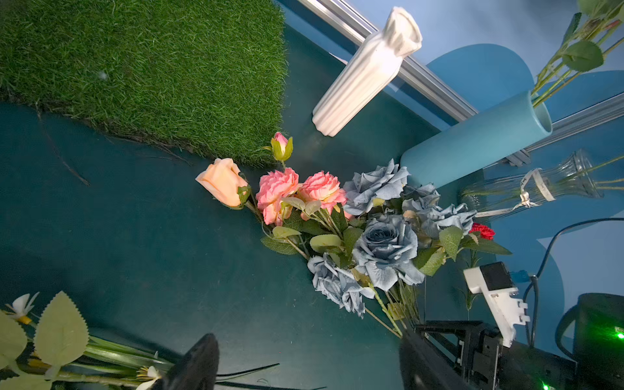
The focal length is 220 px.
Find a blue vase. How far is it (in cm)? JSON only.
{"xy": [510, 126], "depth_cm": 31.3}
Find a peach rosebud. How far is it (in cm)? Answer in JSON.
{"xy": [219, 179], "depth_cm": 24.3}
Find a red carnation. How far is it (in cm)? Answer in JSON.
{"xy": [479, 228], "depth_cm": 46.8}
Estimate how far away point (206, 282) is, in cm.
25.1
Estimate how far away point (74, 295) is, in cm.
19.8
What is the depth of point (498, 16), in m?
0.38
